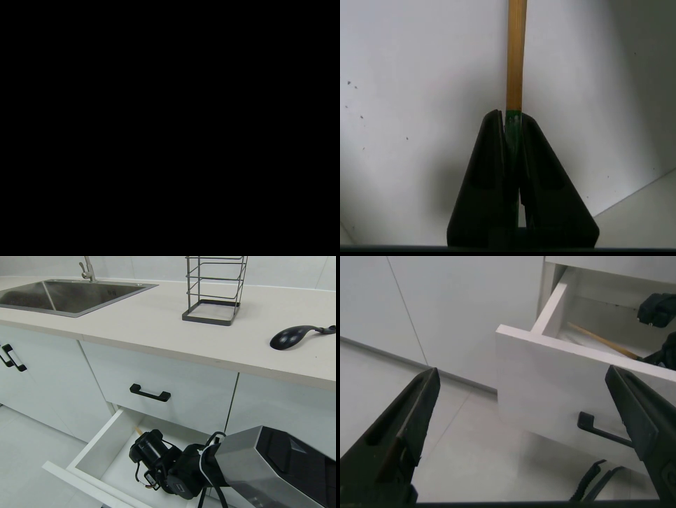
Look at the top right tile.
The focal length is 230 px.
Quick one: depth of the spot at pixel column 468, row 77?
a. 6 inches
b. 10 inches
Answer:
a
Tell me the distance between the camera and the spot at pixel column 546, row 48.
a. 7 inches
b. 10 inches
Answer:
a
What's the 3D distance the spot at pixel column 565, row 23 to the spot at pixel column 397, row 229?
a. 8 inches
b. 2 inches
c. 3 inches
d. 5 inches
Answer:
a
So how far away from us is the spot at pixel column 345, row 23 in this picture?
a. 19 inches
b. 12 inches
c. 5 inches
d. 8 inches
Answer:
c
